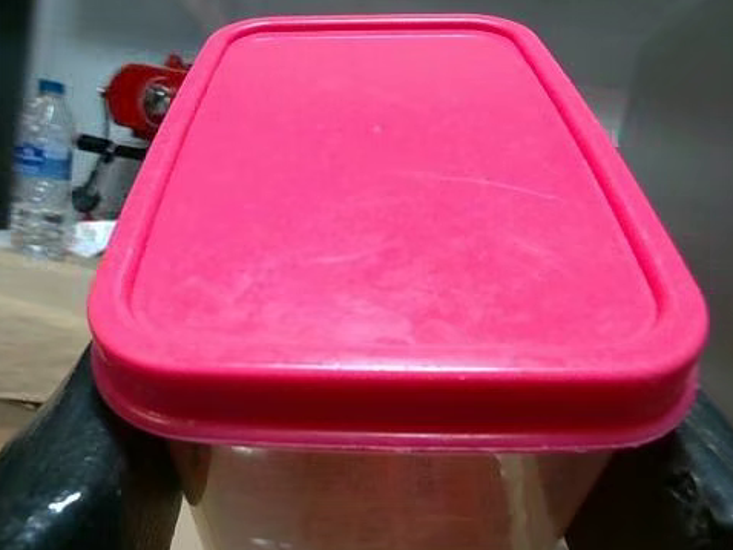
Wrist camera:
depth from camera for the spot at (279, 29)
I need it in centimetres.
Roughly 10.8 centimetres.

In this picture, how far from the camera is the spot at (586, 252) in centimetres?
It's about 6.7 centimetres away.

camera to the spot at (420, 212) distance pls
I need it in centimetres.
7.2 centimetres.

What's the 3D distance the spot at (479, 101) to the spot at (184, 376) in centimetres?
roughly 5.9 centimetres

Based on this photo, what's the distance between the spot at (608, 501) and the spot at (586, 252) in centimetres?
It's about 2.9 centimetres.

how far is the spot at (382, 230) from the spot at (420, 212) in real life
I need it in centimetres.
The distance is about 0.5 centimetres.

Is the spot at (184, 376) farther from the camera than the spot at (479, 101), or is it the other way around?
My answer is the spot at (479, 101).

the depth at the spot at (382, 230) in centimetres?
About 7.0 centimetres from the camera.

